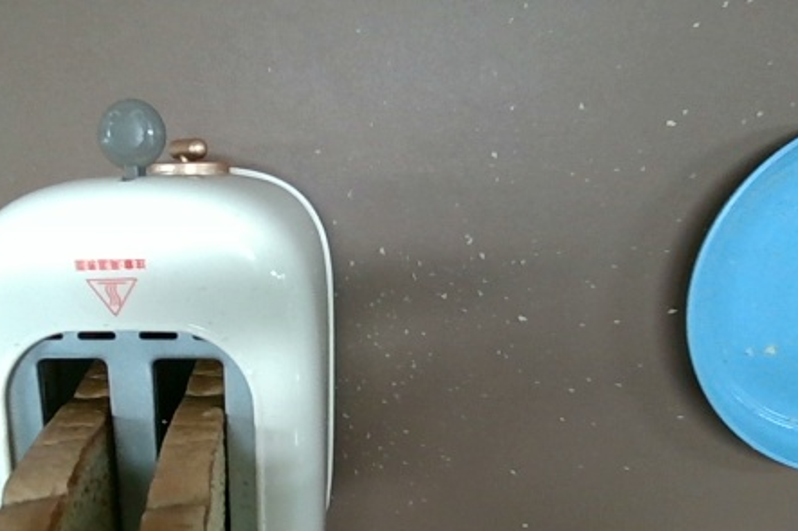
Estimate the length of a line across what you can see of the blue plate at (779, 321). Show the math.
Real size ~ 16.8 cm
Edge pixels: (779, 150), (779, 459)
Apparent size = 459 - 150 = 309 px
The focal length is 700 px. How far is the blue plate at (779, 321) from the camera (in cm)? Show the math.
Depth = focal length * real size / apparent size = 700 * 16.8 / 309 = 38.1 cm
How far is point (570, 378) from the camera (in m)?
0.399
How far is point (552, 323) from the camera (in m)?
0.392
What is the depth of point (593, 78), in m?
0.364
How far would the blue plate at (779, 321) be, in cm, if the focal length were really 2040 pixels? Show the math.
Depth = focal length * real size / apparent size = 2040 * 16.8 / 309 = 110.9 cm
